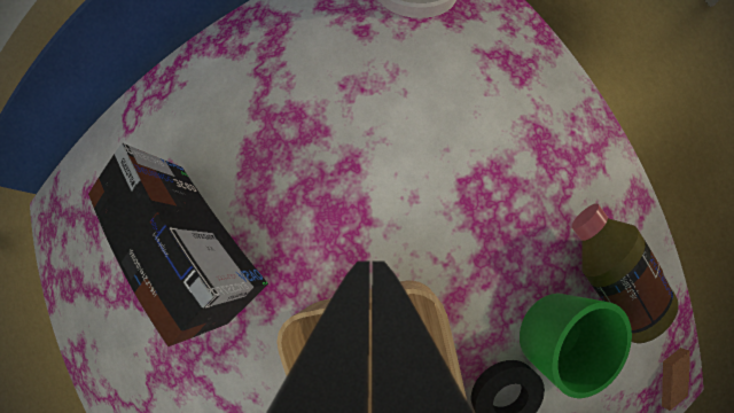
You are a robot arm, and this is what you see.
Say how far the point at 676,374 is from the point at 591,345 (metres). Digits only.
0.158
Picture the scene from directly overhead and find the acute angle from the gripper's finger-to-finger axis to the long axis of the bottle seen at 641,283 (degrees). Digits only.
48
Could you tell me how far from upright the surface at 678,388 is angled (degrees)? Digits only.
90
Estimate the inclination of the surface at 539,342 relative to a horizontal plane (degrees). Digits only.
88
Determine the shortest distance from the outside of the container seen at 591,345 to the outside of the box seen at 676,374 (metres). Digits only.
0.138
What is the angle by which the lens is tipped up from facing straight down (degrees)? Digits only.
10
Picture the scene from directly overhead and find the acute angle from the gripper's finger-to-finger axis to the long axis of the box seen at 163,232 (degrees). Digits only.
46
